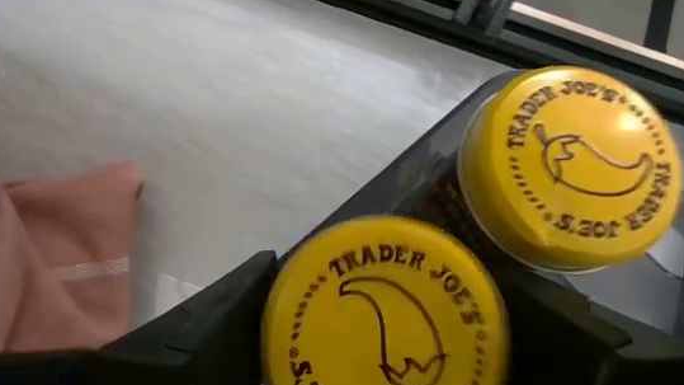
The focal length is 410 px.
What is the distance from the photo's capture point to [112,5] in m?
0.220

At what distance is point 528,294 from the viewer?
7.8 centimetres

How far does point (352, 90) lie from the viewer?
0.218 m

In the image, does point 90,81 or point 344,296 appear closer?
point 344,296

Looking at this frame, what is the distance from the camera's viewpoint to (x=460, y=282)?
0.075 meters

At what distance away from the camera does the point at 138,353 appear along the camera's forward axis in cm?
5.5

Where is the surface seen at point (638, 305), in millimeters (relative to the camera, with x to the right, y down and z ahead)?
(144, 55, 198)

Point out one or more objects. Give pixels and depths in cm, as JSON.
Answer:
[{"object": "yellow-lidded jar", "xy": [383, 325], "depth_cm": 7.3}]

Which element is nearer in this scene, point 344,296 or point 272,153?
point 344,296

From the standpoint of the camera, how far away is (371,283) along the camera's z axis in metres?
0.074

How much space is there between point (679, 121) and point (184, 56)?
0.268 m

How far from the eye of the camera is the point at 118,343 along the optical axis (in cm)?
6.0

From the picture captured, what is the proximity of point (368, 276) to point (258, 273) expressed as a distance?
0.085ft

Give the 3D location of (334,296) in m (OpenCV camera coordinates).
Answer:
(-0.001, 0.019, 0.074)

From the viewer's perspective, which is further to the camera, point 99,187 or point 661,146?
point 99,187

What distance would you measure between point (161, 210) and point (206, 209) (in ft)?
0.069

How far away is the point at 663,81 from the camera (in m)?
0.218
